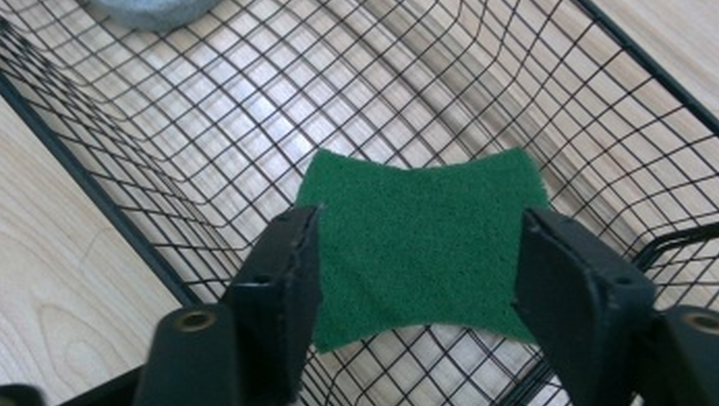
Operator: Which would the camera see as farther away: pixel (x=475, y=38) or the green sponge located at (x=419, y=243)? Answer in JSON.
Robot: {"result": "pixel (x=475, y=38)"}
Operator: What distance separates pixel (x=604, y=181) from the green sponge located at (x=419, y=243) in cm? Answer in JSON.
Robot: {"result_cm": 9.2}
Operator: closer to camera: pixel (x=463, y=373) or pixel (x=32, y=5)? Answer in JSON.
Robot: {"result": "pixel (x=463, y=373)"}
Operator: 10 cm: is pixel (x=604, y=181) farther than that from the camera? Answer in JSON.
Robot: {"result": true}
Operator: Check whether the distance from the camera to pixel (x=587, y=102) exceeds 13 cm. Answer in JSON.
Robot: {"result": true}
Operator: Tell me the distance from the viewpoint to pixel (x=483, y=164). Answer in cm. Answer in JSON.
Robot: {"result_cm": 18.9}
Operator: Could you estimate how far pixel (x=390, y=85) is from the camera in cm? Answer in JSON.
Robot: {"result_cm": 21.1}
